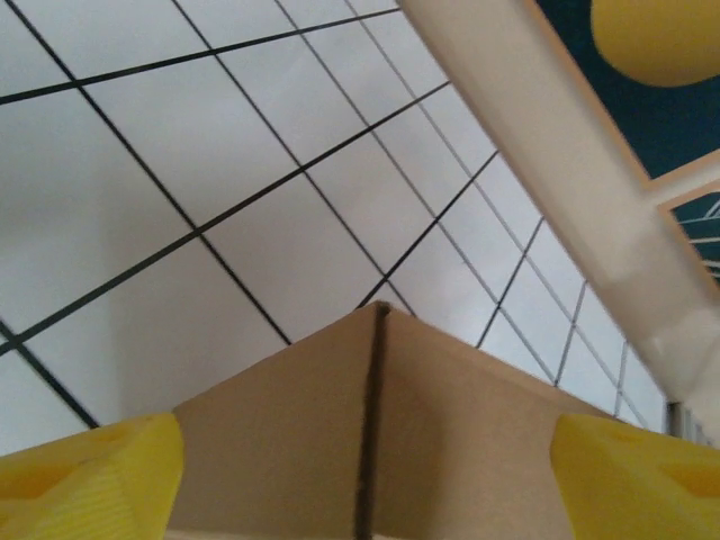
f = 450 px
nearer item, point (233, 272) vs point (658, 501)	point (658, 501)
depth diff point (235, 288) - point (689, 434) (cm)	-34.2
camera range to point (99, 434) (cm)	7.9
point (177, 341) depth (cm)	22.2
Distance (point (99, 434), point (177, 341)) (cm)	14.9
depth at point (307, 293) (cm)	28.3
